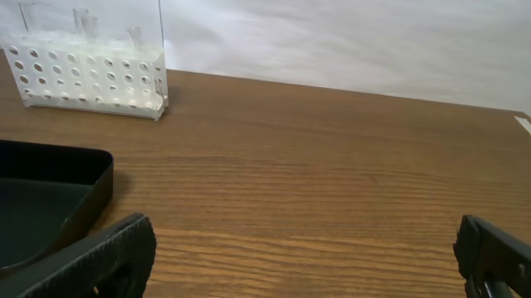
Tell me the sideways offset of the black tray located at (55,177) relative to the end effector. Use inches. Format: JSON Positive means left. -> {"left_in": 10.3}
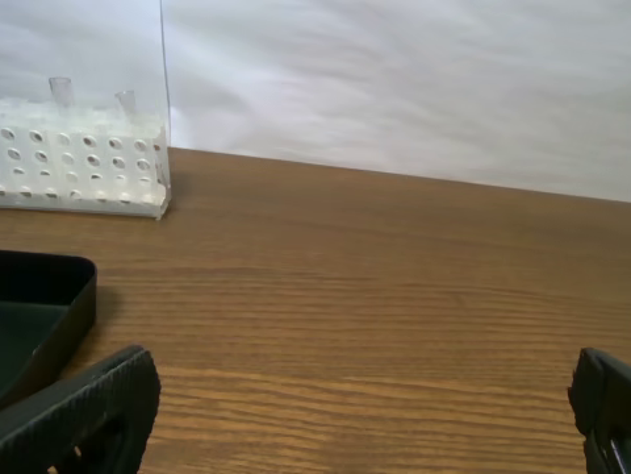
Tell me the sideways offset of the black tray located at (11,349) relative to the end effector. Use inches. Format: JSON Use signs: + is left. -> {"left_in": 9.6}
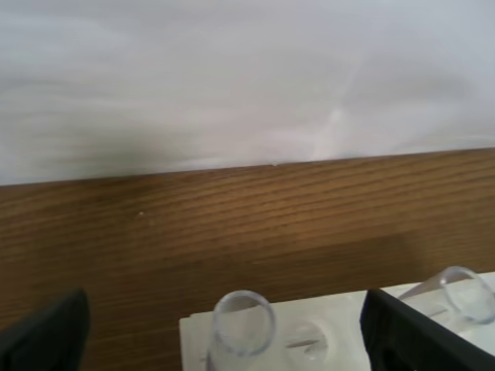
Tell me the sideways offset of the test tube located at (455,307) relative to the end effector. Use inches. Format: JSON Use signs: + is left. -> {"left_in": -3.4}
